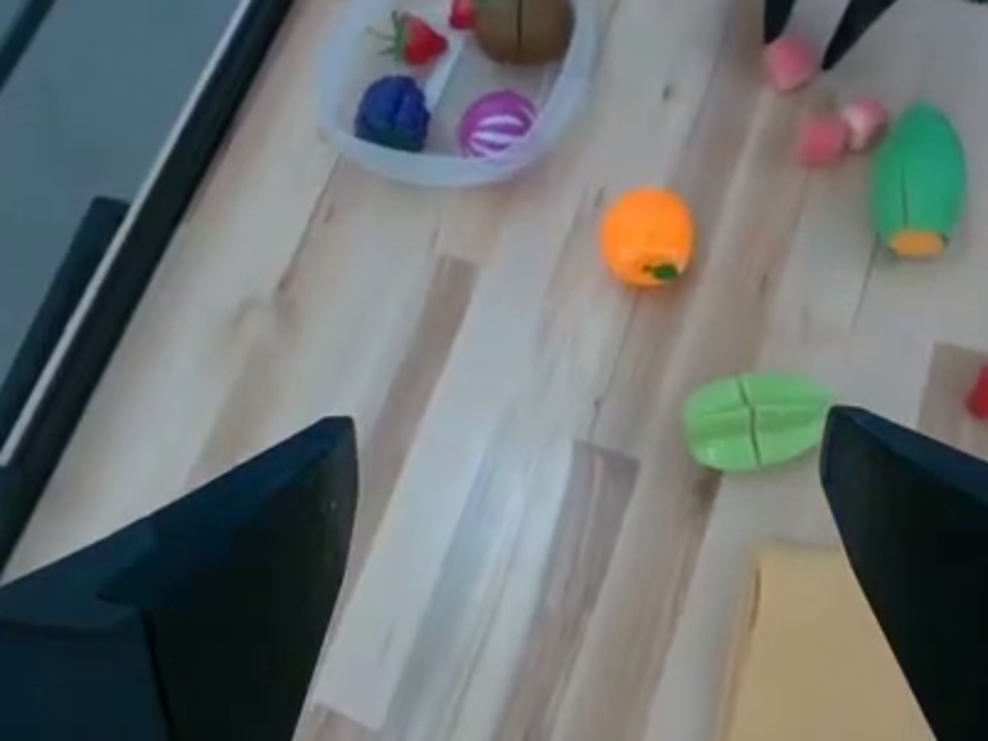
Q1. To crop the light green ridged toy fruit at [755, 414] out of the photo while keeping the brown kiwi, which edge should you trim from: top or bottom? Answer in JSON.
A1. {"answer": "bottom"}

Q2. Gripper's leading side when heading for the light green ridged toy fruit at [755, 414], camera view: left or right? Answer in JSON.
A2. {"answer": "right"}

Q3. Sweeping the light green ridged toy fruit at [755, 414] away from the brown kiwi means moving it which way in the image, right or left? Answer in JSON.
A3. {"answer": "right"}

